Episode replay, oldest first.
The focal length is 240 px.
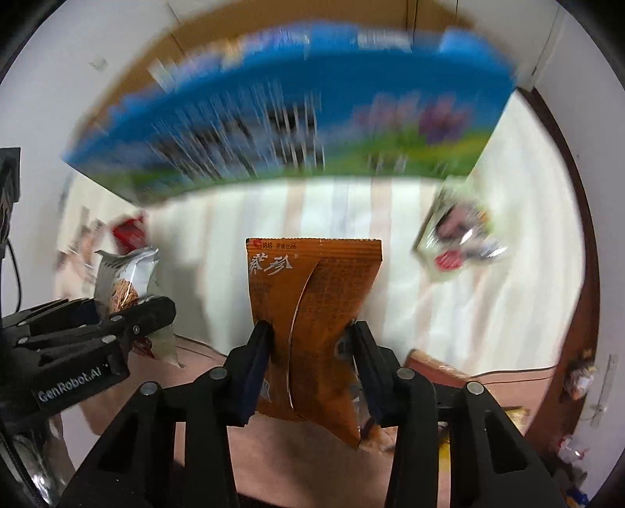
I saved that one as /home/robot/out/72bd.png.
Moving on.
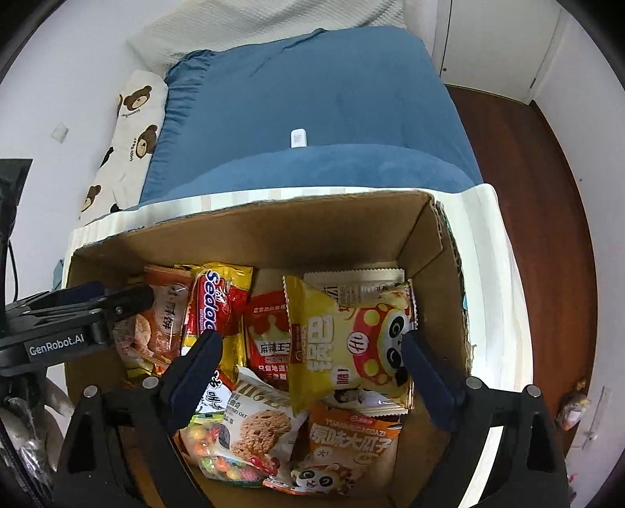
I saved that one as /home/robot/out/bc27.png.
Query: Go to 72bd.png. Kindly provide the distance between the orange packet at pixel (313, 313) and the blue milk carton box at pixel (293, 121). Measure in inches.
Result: Around 3.9 in.
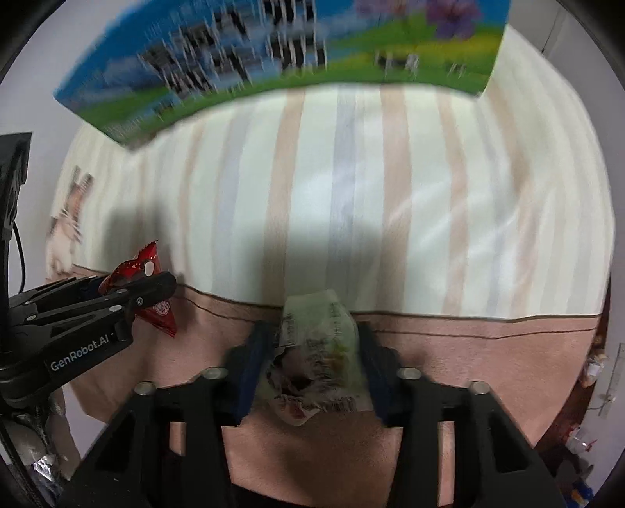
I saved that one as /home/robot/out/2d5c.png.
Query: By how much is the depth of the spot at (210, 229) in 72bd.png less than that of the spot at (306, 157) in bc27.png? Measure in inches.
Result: 2.5 in.
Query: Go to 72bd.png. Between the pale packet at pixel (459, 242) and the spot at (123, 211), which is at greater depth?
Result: The spot at (123, 211).
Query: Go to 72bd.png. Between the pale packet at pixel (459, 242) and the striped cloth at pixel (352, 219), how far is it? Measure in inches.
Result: Around 3.0 in.
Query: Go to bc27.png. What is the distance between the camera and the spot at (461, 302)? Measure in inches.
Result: Around 3.6 in.
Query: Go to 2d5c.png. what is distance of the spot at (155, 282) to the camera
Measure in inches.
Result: Around 5.0 in.
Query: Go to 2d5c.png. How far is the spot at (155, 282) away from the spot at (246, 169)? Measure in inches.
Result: Around 3.6 in.
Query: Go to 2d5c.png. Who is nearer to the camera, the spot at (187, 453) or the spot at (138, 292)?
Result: The spot at (187, 453).
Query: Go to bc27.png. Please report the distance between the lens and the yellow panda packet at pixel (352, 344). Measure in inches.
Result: Around 5.8 in.
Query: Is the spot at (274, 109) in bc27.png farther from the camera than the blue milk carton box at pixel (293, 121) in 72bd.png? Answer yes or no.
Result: Yes.
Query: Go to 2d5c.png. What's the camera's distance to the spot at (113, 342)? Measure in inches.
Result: Around 3.5 in.
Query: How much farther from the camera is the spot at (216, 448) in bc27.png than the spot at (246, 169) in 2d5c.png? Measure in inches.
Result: 0.9 in.
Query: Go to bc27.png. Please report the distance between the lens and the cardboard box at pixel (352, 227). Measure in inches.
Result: Around 5.4 in.
